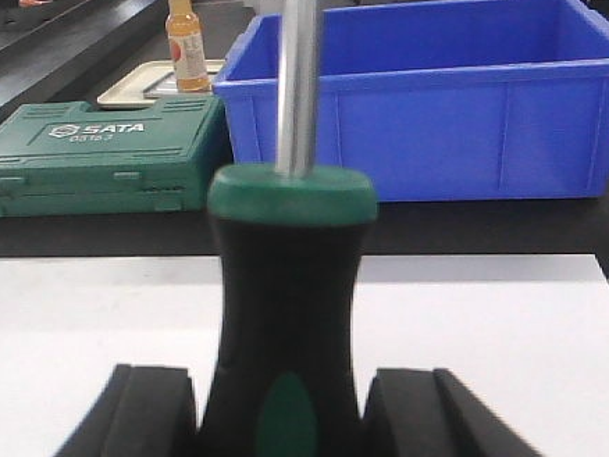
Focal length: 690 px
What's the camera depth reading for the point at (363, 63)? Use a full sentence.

Seen from the camera, the point at (363, 63) lies at a depth of 43.5 inches.

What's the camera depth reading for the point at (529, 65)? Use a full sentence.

Seen from the camera, the point at (529, 65) lies at a depth of 29.6 inches.

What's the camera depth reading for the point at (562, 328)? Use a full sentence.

Seen from the camera, the point at (562, 328) lies at a depth of 27.6 inches.

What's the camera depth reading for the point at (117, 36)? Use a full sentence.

Seen from the camera, the point at (117, 36) lies at a depth of 59.8 inches.

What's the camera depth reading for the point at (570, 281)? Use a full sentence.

Seen from the camera, the point at (570, 281) lies at a depth of 30.3 inches.

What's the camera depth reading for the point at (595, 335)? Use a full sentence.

Seen from the camera, the point at (595, 335) lies at a depth of 27.1 inches.

